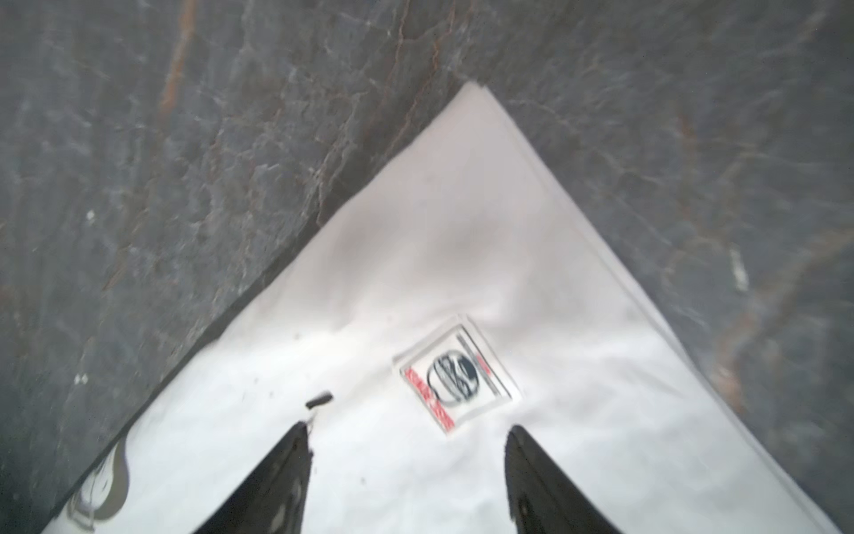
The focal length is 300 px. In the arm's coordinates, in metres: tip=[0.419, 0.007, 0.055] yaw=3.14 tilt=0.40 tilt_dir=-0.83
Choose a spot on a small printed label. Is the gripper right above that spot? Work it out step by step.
Small printed label: pixel (457, 378)
Spot straight below the gripper: (431, 370)
Offset right in the image ≈ 0.011 m
Offset up in the image ≈ -0.002 m
Image right, in the arm's axes = (cos(yaw), sin(yaw)) = (cos(3.14), sin(3.14)) = (-1.000, 0.002)
Image up, in the arm's axes = (-sin(yaw), cos(yaw)) = (-0.002, -1.000)
Move = offset right * image right + offset up * image up = 0.011 * (-1.000, 0.002) + (-0.002) * (-0.002, -1.000) = (-0.011, 0.002) m
Target = tip + move = (0.419, 0.007) + (-0.011, 0.002) = (0.408, 0.009) m
Distance to move = sqrt((-0.011)^2 + 0.002^2) = 0.011 m
Lined up (within 0.02 m)? 0.011 < 0.02, so yes
